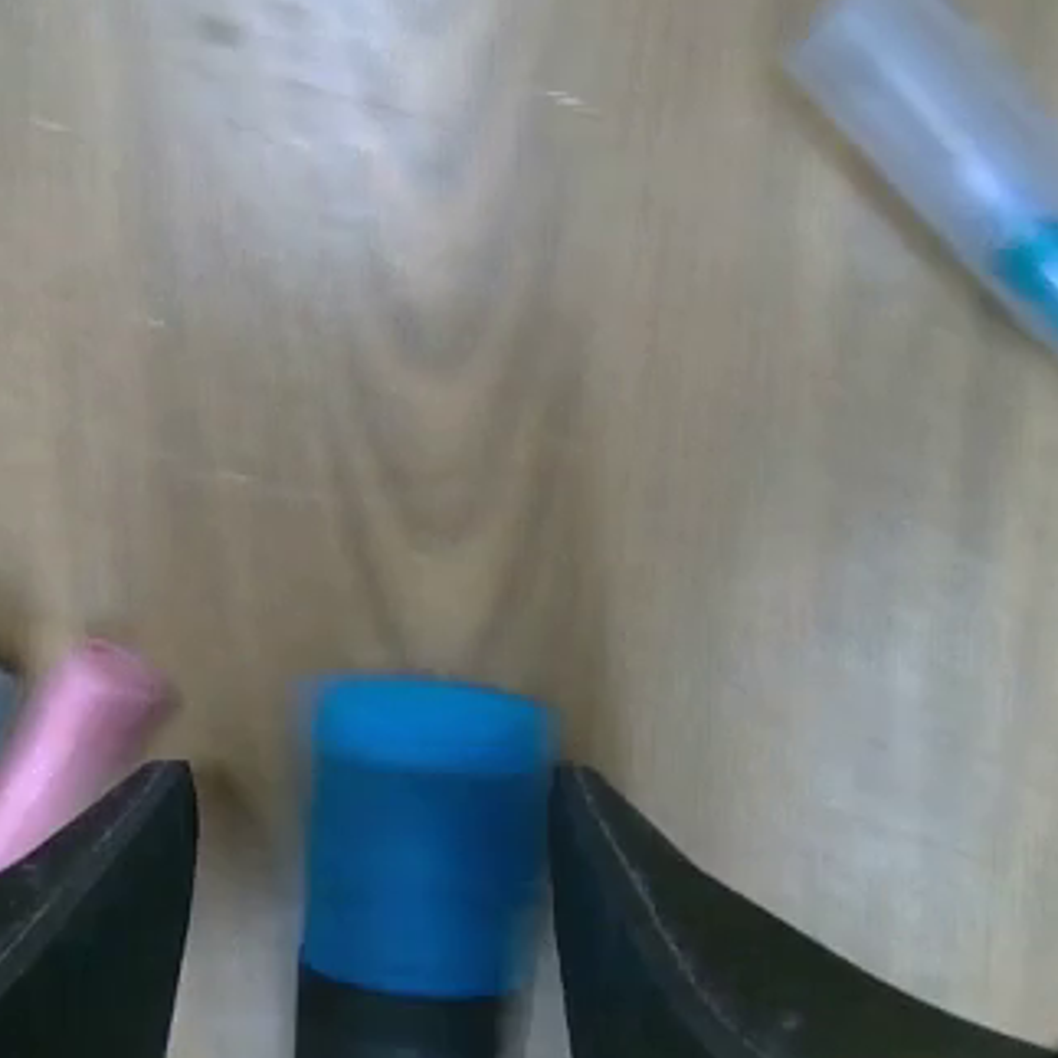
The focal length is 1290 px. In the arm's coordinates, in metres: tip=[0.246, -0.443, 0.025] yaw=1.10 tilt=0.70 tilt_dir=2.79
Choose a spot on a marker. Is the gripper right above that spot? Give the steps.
Marker: at (427, 820)
Spot straight below the gripper: (369, 793)
Gap right in the image ≈ 0.008 m
Gap up in the image ≈ 0.002 m
Image right, in the arm's axes = (cos(yaw), sin(yaw)) = (cos(1.10), sin(1.10)) = (0.454, 0.891)
Image up, in the arm's axes = (-sin(yaw), cos(yaw)) = (-0.891, 0.454)
Move = gap right * image right + gap up * image up = 0.008 * (0.454, 0.891) + 0.002 * (-0.891, 0.454) = (0.002, 0.008) m
Goal = tip + move = (0.246, -0.443) + (0.002, 0.008) = (0.248, -0.435) m
Distance to move = sqrt(0.002^2 + 0.008^2) = 0.008 m
Lined up (within 0.02 m)? 0.008 < 0.02, so yes
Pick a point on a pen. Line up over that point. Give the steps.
Pen: at (892, 60)
Spot straight below the gripper: (369, 793)
Gap right in the image ≈ 0.054 m
Gap up in the image ≈ 0.079 m
Image right, in the arm's axes = (cos(yaw), sin(yaw)) = (cos(1.10), sin(1.10)) = (0.454, 0.891)
Image up, in the arm's axes = (-sin(yaw), cos(yaw)) = (-0.891, 0.454)
Move = gap right * image right + gap up * image up = 0.054 * (0.454, 0.891) + 0.079 * (-0.891, 0.454) = (-0.046, 0.084) m
Goal = tip + move = (0.246, -0.443) + (-0.046, 0.084) = (0.200, -0.359) m
Distance to move = sqrt((-0.046)^2 + 0.084^2) = 0.096 m
Lined up before moving (within 0.02 m)? 0.096 >= 0.02, so no
